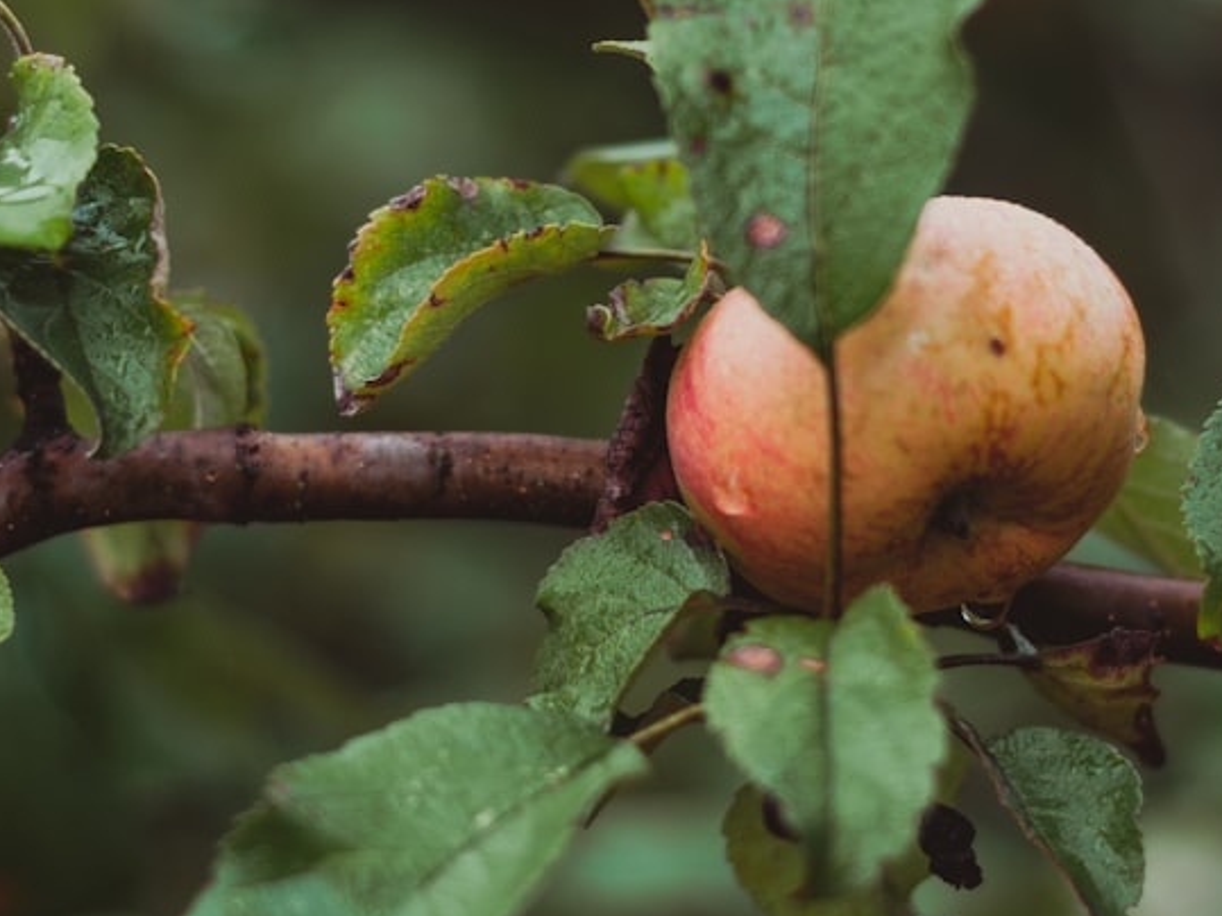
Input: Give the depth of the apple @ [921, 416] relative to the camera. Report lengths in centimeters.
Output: 39.0 centimeters
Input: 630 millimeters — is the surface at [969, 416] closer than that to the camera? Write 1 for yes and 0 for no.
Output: 1
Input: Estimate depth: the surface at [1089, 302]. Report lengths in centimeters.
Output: 40.1 centimeters
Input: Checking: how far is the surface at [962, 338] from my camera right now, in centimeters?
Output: 39.3 centimeters
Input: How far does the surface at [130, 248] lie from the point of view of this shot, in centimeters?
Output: 40.5 centimeters
